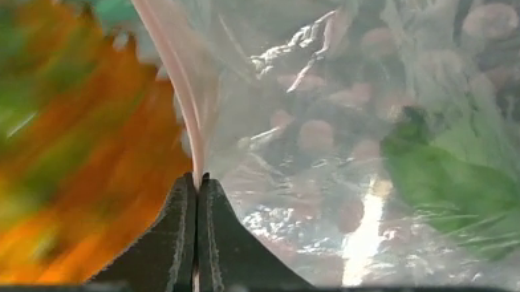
Q: Give your best guess for how wide the green pepper seen at [451, 175] is.
A: 2.4 inches.
Q: What is the length of the green pepper seen at [451, 175] at its widest or tallest, whichever is longer?
A: 4.2 inches.
Q: Which one's further back, the green pepper seen at [451, 175] or the pineapple seen at [41, 194]?
A: The green pepper.
